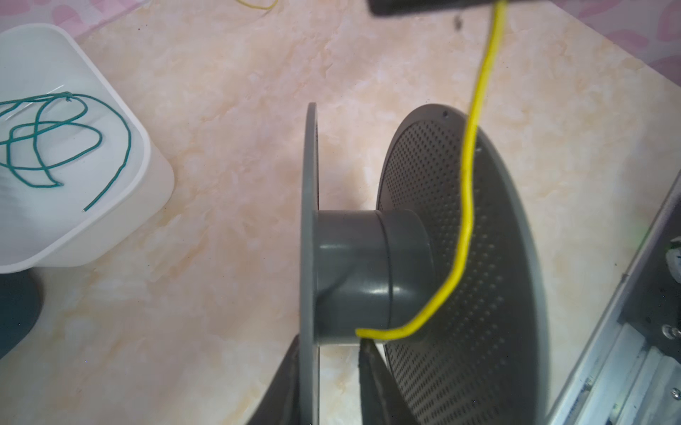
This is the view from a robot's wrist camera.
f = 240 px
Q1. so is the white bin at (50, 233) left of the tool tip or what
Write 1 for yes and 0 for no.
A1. 1

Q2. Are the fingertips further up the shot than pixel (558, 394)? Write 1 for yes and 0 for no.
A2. 1

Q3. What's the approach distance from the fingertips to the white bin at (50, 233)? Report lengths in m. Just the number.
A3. 0.161

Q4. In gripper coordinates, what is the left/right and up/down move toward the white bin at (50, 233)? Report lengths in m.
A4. left 0.298 / down 0.046

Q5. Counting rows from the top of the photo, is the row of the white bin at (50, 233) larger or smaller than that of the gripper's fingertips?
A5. smaller

